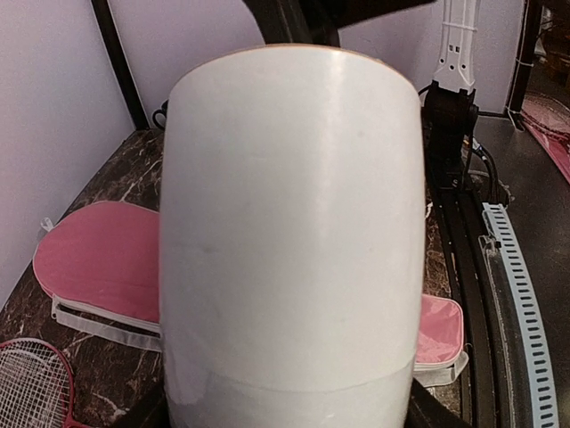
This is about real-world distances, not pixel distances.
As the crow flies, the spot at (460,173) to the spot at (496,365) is 322 mm.
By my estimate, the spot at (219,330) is 44 mm from the camera.
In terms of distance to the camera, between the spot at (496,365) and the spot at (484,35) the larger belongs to the spot at (484,35).
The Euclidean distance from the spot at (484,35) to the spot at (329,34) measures 684 mm.
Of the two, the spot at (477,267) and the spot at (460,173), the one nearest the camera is the spot at (477,267).
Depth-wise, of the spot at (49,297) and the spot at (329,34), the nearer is the spot at (329,34).
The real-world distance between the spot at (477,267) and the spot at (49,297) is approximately 643 mm.
